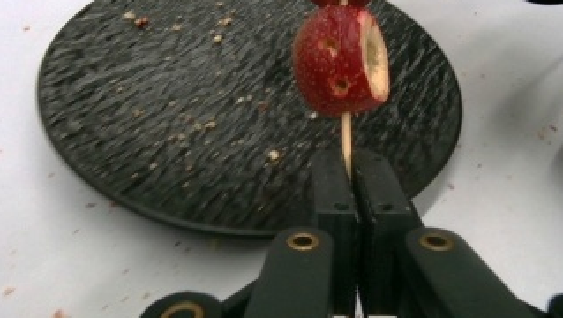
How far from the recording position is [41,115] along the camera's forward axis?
0.164 m

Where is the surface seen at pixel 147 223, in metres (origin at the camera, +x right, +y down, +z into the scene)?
(-0.055, 0.027, 0.162)

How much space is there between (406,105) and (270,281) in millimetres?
161

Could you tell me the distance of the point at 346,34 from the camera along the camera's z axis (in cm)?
7.9

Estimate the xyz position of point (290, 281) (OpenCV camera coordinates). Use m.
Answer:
(0.002, 0.020, 0.061)

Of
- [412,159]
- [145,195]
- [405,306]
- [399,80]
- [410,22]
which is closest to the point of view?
[405,306]

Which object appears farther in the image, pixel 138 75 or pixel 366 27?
pixel 138 75

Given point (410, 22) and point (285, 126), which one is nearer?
point (285, 126)

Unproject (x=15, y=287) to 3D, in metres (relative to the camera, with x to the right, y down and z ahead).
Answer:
(-0.095, 0.046, 0.143)

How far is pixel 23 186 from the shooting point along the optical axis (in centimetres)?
16.9

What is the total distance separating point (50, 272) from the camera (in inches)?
5.78

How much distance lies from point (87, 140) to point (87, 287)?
58 mm

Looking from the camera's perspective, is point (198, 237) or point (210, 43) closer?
point (198, 237)

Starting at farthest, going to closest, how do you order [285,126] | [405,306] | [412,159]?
[285,126] > [412,159] > [405,306]

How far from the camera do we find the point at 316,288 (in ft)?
0.193

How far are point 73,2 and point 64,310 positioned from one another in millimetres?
205

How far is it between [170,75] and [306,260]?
0.164 m

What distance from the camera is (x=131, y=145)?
0.167 m

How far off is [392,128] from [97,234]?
140mm

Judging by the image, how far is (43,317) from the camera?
137 mm

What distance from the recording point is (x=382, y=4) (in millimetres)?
249

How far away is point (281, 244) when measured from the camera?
2.79 inches

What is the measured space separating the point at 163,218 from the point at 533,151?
197mm
